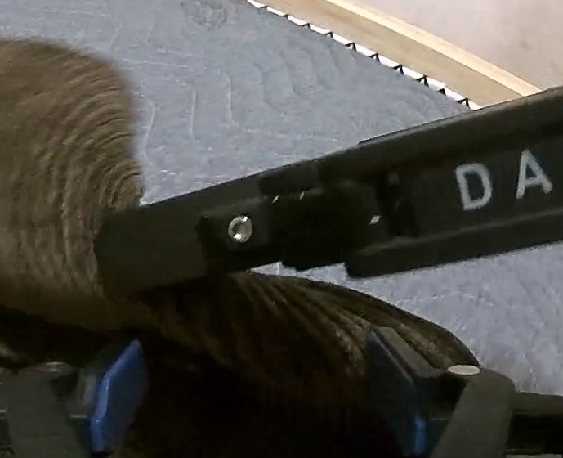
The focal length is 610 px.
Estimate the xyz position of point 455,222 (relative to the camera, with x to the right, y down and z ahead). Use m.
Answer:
(0.031, -0.001, 0.108)

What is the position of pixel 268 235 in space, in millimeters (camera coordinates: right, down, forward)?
(-3, 1, 126)

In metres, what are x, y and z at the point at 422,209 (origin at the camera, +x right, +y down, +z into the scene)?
(0.026, -0.003, 0.111)

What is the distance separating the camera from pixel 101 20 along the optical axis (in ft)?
2.046

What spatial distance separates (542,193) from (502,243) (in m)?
0.012

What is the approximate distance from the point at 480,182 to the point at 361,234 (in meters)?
0.025

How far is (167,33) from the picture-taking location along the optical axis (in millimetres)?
636

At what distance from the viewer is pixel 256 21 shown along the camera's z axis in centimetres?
74.7

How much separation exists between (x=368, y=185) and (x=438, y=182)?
0.044 ft

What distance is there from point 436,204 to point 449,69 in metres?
0.678

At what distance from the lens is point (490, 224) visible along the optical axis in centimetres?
10.5

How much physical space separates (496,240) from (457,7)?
1.062 metres

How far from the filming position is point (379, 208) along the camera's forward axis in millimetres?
115

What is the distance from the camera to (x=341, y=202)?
0.386ft

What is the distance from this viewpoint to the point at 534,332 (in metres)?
0.378

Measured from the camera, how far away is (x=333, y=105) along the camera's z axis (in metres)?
0.595

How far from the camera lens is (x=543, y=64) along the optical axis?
1.010 metres

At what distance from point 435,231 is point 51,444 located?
74 mm
